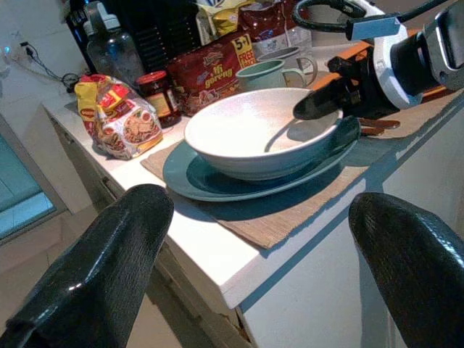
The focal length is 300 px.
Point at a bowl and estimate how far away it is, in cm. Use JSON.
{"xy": [249, 134], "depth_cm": 37.4}
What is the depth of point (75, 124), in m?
0.86
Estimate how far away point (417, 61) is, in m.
0.23
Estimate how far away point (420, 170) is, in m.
0.44
